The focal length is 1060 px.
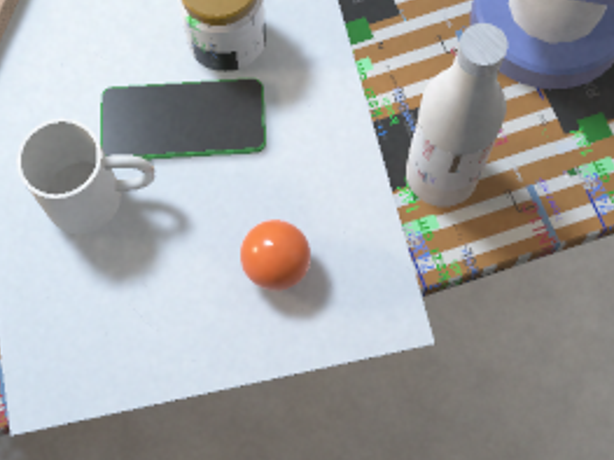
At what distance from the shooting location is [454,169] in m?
0.81

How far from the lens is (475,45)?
2.245 ft

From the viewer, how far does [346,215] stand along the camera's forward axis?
0.89 m

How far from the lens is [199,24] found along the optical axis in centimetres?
85.7

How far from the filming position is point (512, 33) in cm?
90.5

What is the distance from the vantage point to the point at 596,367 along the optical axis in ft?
5.77

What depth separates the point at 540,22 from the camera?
0.88 m

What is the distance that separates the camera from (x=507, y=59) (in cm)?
90.3
